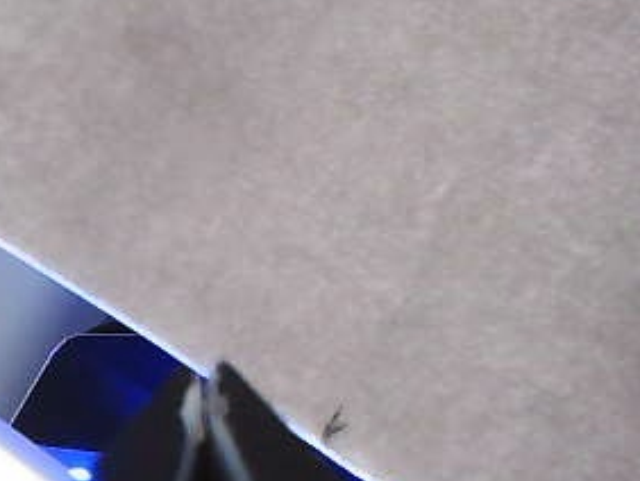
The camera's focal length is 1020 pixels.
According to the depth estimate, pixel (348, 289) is 0.30 m from the camera.
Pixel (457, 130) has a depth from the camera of 0.30 m.
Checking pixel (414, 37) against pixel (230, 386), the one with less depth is pixel (230, 386).
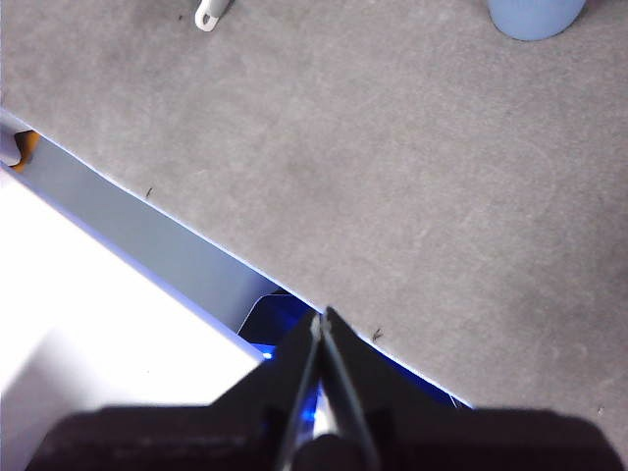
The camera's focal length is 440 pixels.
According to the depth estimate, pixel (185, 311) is 0.34 m from the camera.
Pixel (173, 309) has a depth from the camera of 0.34 m.
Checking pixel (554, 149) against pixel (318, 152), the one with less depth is pixel (554, 149).
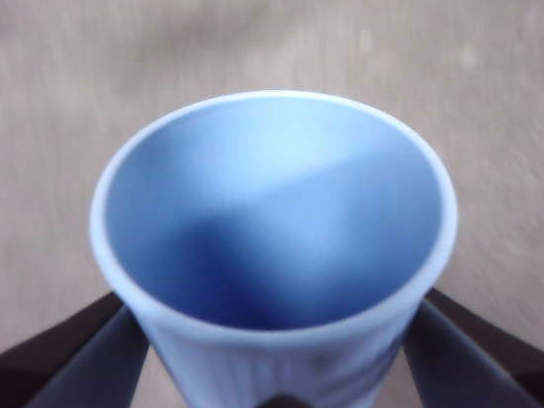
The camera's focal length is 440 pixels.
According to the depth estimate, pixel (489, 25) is 0.34 m from the camera.
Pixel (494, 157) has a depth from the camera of 0.28 m.
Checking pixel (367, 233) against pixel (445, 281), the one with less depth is pixel (367, 233).
